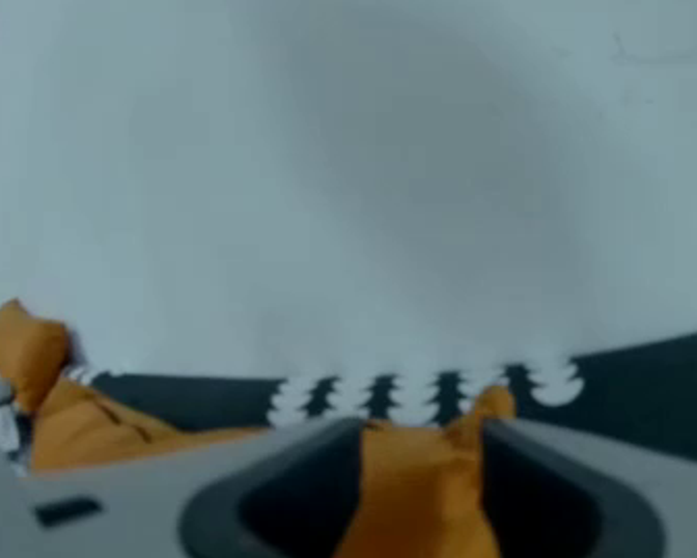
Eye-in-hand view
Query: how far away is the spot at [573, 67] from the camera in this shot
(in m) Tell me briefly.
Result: The spot at [573, 67] sits 0.199 m from the camera.
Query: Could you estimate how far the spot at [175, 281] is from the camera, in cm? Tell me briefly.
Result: The spot at [175, 281] lies at roughly 42.0 cm from the camera.
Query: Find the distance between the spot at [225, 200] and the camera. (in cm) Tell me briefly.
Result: The spot at [225, 200] is at a depth of 35.7 cm.
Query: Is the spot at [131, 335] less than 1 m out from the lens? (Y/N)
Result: Y
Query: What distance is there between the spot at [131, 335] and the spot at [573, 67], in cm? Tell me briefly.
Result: Measured in 3D, the distance from the spot at [131, 335] to the spot at [573, 67] is 69.3 cm.
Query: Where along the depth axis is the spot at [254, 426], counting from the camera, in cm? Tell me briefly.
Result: Relative to the camera, the spot at [254, 426] sits at a depth of 33.4 cm.
